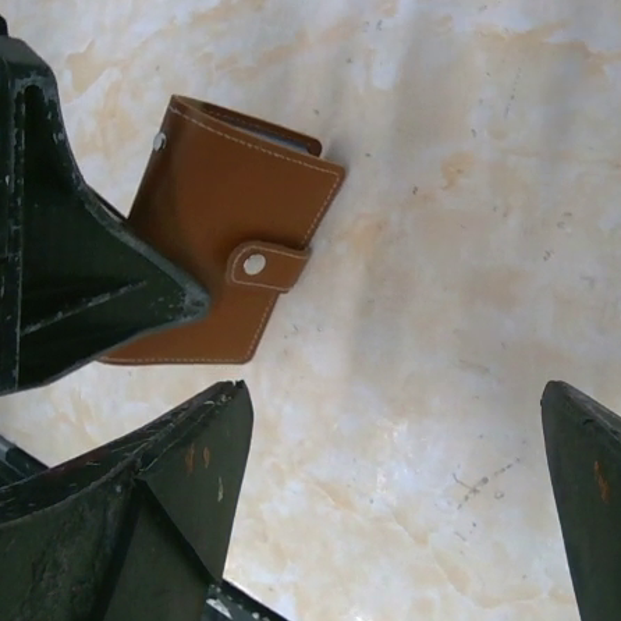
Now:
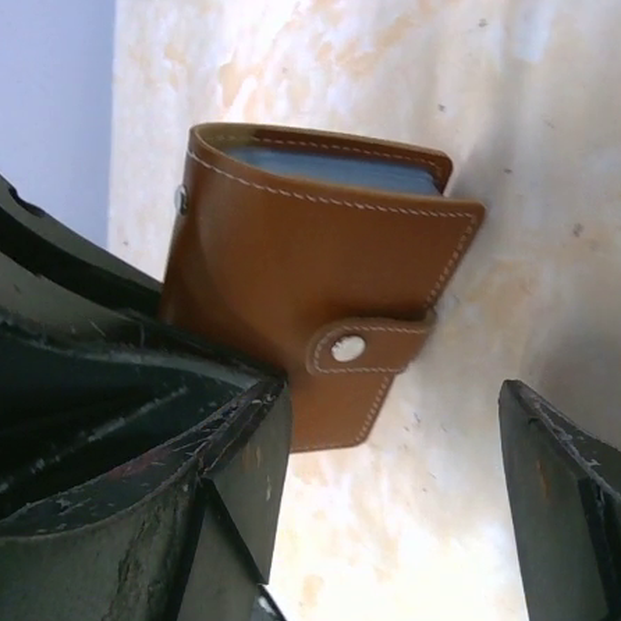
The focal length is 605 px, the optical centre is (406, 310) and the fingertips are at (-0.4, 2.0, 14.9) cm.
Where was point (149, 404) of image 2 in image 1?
[125, 287]
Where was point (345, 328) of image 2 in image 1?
[253, 247]
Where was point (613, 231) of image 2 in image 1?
[436, 190]
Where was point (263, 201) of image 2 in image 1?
[217, 145]
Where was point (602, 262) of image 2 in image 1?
[429, 207]
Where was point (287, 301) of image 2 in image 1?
[219, 222]
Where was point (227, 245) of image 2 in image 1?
[187, 176]
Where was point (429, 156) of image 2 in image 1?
[309, 139]
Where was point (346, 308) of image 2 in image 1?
[255, 233]
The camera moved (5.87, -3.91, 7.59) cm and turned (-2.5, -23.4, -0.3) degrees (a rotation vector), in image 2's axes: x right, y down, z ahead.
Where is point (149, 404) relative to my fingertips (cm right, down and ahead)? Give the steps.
Match in image 1: (125, 287)
Lens distortion: small
Without the rotation = (125, 287) rotated by (2.5, 23.4, 0.3) degrees = (390, 263)
Disparity in x = 390 - 149 = 241 px
Pixels from centre = 390 - 406 = -16 px
Depth = (focal length * move right - pixels from centre * move ahead) / disparity = (605 * 5.87 - (-16) * 7.59) / 241 = (3551.35 - (-121.44)) / 241 = 3672.79 / 241 = 15.2 cm
Right of the camera = (x - centre x) * depth / focal length = (149 - 406) * 15.2 / 605 = -6.5 cm
Down from the camera = (y - centre y) * depth / focal length = (404 - 310) * 15.2 / 605 = 2.4 cm
Offset = (right, down, depth) - fingertips = (-6.5, 2.4, 15.2) - (-0.4, 2.0, 14.9) = (-6.1, 0.4, 0.3) cm
Between the fingers? no
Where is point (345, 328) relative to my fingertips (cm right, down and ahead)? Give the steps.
Match in image 1: (253, 247)
Lens distortion: small
Without the rotation = (253, 247) rotated by (2.5, 23.4, 0.3) degrees = (504, 221)
Disparity in x = 504 - 345 = 159 px
Pixels from centre = 504 - 406 = 98 px
Depth = (focal length * move right - pixels from centre * move ahead) / disparity = (605 * 5.87 - 98 * 7.59) / 159 = (3551.35 - 743.82) / 159 = 2807.53 / 159 = 17.7 cm
Right of the camera = (x - centre x) * depth / focal length = (345 - 406) * 17.7 / 605 = -1.8 cm
Down from the camera = (y - centre y) * depth / focal length = (328 - 310) * 17.7 / 605 = 0.5 cm
Offset = (right, down, depth) - fingertips = (-1.8, 0.5, 17.7) - (-0.4, 2.0, 14.9) = (-1.4, -1.5, 2.8) cm
Between the fingers? no
